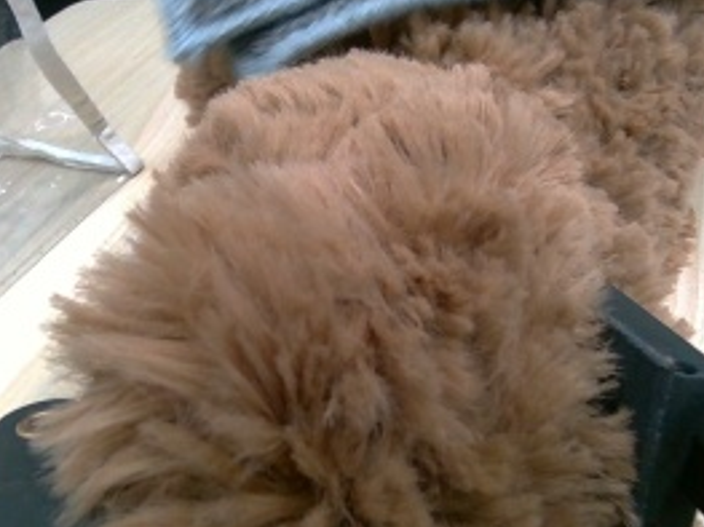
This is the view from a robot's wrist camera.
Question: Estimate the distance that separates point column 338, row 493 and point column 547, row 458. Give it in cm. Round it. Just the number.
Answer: 3

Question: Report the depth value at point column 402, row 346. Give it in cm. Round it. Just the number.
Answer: 6

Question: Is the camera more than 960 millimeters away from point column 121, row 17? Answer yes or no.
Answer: No.

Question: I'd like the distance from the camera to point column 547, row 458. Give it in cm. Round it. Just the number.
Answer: 7

